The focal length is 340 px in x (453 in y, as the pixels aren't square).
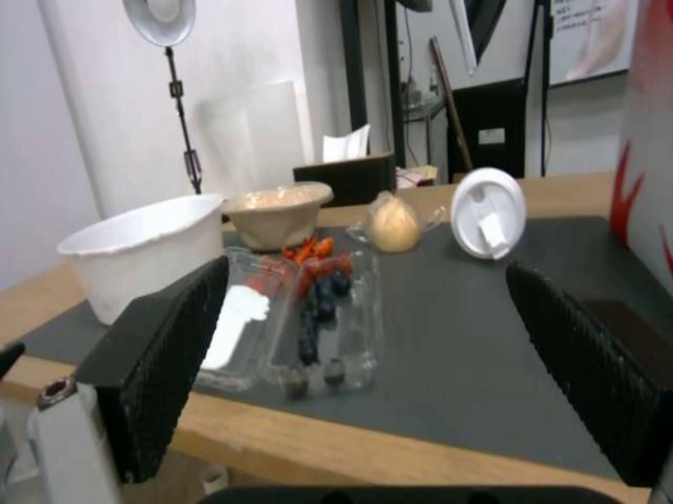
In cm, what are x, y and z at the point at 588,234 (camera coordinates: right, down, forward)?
(34.0, -2.0, 45.6)

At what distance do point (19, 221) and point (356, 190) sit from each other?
105.0 centimetres

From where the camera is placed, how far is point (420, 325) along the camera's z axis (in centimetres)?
35.2

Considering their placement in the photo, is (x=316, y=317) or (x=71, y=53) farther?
(x=71, y=53)

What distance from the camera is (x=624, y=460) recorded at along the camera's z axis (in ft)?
0.249

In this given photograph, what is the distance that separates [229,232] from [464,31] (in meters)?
0.907

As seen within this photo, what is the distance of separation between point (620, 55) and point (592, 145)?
1.552 ft

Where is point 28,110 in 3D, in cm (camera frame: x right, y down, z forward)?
(-95.1, -33.1, 104.1)

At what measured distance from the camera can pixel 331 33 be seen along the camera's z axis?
986 millimetres

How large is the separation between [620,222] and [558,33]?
204.9 centimetres

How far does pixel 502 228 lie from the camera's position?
419mm

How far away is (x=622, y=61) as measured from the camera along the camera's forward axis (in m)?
1.905

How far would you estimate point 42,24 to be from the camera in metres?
1.065

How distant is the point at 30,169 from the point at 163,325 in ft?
4.409

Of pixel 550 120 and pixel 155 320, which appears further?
pixel 550 120

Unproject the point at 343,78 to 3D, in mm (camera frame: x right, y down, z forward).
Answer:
(19, -411, 1060)

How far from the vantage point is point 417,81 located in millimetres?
2524

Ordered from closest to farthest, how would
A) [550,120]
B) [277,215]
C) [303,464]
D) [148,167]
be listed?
1. [303,464]
2. [277,215]
3. [148,167]
4. [550,120]

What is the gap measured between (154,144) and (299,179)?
59.5cm

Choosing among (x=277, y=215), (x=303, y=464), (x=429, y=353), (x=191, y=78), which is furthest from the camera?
(x=191, y=78)

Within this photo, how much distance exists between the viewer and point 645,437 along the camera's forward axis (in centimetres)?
7.1

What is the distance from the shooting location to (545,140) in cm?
234.7

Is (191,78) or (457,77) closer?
(191,78)
